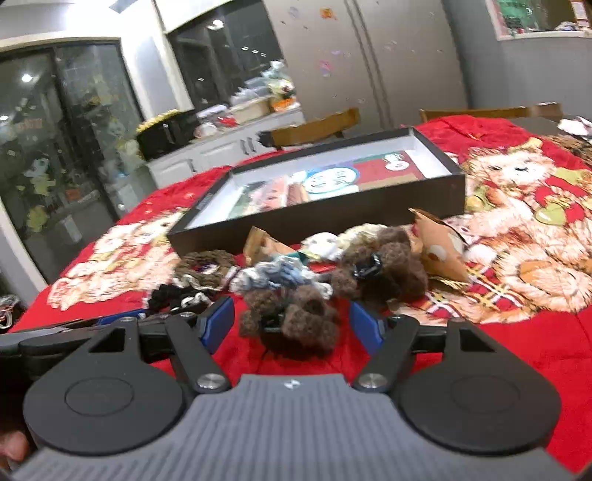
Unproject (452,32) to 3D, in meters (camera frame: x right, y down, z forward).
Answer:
(0.882, -1.125, 1.018)

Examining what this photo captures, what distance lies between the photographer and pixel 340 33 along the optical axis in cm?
109.9

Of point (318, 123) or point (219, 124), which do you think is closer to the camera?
point (318, 123)

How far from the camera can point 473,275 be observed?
0.526ft

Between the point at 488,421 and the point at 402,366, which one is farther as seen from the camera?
the point at 402,366

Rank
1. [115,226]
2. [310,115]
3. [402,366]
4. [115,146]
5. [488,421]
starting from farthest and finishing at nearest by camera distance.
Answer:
1. [115,146]
2. [310,115]
3. [115,226]
4. [402,366]
5. [488,421]

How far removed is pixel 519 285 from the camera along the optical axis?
0.442 feet

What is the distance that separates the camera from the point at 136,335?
7.3 centimetres

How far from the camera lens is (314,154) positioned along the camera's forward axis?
0.43 m

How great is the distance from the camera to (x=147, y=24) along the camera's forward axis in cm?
170.2

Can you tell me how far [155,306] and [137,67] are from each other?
2.73 metres

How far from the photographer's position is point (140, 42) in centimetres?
179.9

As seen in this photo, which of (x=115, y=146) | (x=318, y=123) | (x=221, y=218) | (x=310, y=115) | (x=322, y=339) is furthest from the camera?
(x=115, y=146)

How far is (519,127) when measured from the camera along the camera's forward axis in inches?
14.30

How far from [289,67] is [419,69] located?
0.68 metres

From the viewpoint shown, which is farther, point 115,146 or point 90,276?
point 115,146

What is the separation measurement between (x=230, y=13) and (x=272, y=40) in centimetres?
47.8

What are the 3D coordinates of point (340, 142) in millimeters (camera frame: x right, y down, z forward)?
(77, -149, 420)

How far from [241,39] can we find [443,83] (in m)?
1.63

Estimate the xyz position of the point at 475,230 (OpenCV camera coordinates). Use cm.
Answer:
(15.6, -0.4, 19.9)

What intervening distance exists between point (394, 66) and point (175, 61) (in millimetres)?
1923

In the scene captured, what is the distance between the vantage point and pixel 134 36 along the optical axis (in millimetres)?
1765

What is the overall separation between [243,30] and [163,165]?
1.31m
